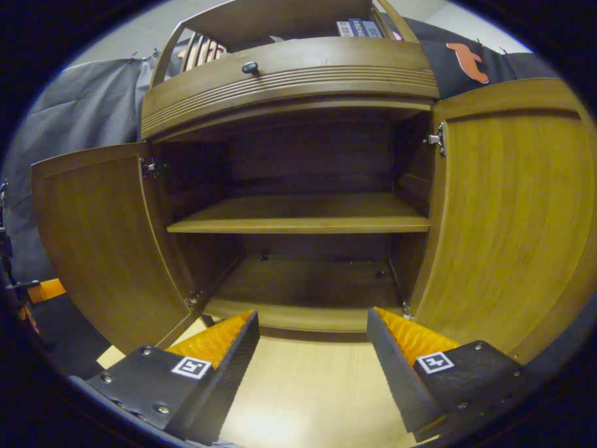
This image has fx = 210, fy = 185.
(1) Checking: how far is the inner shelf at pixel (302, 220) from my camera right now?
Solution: 35.5 centimeters
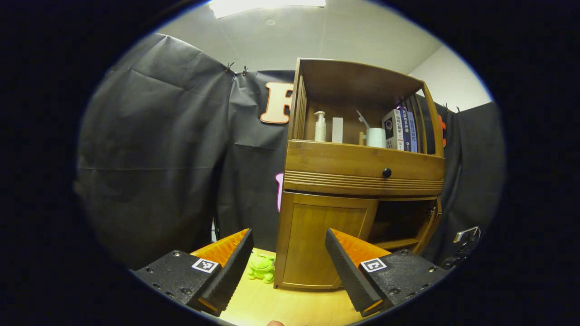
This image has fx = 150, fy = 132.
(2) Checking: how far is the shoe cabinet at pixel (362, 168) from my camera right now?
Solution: 34.7 centimeters
